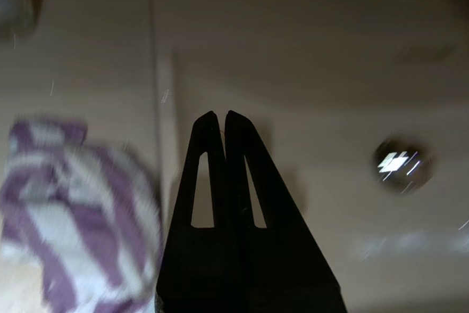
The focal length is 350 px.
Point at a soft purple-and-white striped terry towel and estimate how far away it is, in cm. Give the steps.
Pixel: (77, 202)
Edge pixels: (3, 216), (159, 216)
Span in the image = 159 − 3 = 156 px
True span ≈ 12.3 cm
Distance = focal length × true span / span in the image = 350 × 12.3 / 156 = 27.6 cm
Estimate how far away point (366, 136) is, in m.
0.45
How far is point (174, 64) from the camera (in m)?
0.36
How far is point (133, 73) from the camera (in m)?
0.41
